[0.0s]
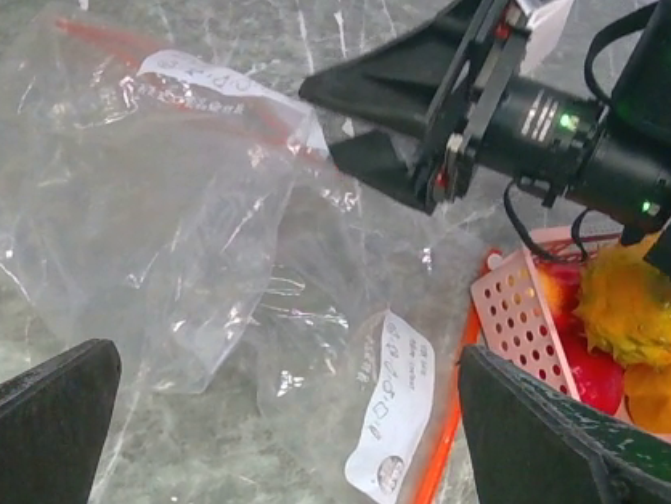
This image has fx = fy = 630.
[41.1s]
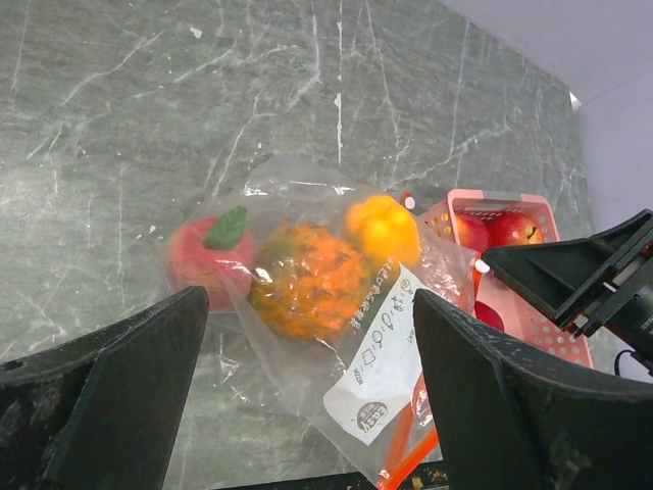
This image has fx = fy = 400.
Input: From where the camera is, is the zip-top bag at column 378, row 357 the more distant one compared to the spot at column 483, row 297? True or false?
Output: false
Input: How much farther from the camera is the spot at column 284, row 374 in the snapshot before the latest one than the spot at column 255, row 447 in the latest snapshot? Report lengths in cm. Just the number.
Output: 9.4
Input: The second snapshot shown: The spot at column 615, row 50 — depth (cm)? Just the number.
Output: 76.6
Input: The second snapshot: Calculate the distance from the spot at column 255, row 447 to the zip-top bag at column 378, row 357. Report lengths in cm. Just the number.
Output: 15.1
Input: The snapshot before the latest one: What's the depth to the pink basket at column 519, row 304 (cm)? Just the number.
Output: 48.1
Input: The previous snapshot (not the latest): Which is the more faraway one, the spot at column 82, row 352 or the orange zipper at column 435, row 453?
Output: orange zipper at column 435, row 453
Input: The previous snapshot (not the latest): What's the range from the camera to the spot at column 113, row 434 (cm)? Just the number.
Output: 38.0
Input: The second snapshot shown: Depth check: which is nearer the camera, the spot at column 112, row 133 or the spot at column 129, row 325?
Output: spot at column 129, row 325
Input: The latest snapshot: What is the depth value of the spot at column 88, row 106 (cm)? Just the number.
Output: 34.3
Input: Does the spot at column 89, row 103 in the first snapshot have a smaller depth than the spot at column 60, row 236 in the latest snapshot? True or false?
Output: false
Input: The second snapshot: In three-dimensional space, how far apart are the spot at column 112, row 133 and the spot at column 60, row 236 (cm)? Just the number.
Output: 10.2
